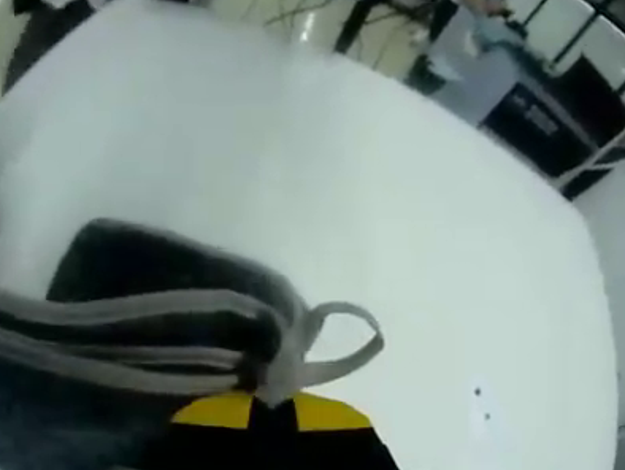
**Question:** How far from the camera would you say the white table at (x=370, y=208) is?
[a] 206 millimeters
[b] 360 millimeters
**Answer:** [b]

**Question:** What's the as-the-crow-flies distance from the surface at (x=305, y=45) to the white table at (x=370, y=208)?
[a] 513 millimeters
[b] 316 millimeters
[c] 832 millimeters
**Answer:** [b]

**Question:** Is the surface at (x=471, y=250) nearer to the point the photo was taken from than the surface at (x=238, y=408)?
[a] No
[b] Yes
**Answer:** [a]

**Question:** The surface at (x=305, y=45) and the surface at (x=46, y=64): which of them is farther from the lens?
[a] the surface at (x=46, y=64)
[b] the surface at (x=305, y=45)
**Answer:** [b]

